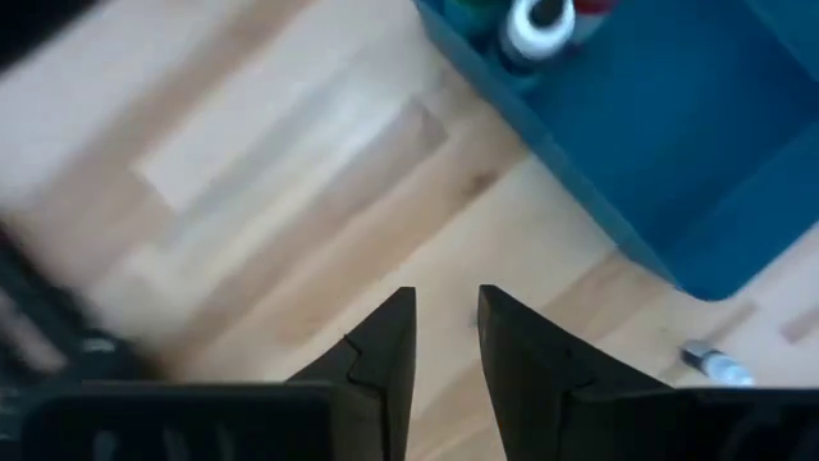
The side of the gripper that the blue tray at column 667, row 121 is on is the right.
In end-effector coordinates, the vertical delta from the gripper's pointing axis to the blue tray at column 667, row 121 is 3 centimeters up.
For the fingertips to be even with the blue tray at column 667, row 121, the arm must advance 19 centimeters.
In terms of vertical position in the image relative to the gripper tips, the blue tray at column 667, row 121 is further up.
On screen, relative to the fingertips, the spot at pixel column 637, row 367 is lower.
